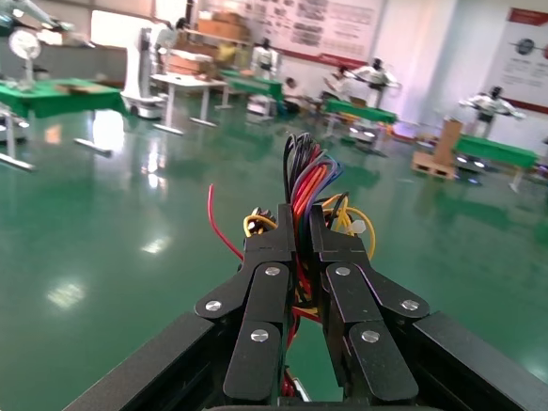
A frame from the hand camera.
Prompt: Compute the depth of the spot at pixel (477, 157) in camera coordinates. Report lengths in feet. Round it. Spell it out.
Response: twenty-one feet

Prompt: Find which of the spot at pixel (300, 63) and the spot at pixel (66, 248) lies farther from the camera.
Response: the spot at pixel (300, 63)

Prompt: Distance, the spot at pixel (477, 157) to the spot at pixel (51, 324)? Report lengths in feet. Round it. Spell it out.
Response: twenty feet

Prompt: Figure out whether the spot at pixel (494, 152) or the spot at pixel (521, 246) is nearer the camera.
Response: the spot at pixel (521, 246)

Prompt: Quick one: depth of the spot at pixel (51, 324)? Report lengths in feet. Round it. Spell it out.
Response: seven feet

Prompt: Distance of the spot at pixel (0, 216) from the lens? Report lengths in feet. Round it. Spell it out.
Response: nine feet

